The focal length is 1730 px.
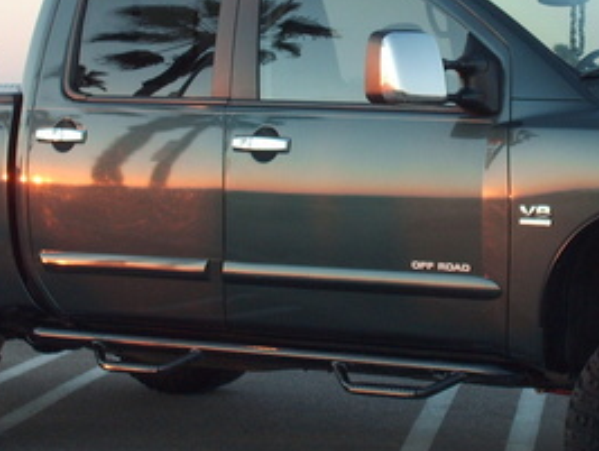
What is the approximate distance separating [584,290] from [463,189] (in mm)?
533

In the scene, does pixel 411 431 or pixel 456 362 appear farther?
pixel 411 431

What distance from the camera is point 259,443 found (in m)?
7.37

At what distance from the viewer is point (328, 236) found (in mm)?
5890

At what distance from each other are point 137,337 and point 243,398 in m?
1.94

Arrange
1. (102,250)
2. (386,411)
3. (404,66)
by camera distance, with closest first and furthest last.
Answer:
(404,66)
(102,250)
(386,411)

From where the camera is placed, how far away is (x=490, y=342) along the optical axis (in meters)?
5.69

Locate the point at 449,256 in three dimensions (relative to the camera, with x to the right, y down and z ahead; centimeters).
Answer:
(49, 10, 565)

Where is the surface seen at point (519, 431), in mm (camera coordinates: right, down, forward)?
(957, 896, 7576)

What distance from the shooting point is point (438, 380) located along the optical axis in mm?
5818

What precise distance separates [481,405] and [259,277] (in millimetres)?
2457

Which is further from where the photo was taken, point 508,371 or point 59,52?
point 59,52

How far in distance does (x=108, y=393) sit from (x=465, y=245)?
3.39 metres

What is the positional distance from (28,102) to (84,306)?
833 millimetres

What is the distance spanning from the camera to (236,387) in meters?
8.71

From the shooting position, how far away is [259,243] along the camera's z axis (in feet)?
19.8

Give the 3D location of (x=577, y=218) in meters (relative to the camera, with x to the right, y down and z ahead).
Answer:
(0.87, -0.02, 5.42)

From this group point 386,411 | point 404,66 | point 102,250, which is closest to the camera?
point 404,66

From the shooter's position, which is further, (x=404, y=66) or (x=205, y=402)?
(x=205, y=402)

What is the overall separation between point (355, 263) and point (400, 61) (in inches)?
30.2

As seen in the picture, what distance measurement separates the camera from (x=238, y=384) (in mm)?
8783

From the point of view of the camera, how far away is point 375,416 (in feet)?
25.9

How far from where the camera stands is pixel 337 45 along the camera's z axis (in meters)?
6.11
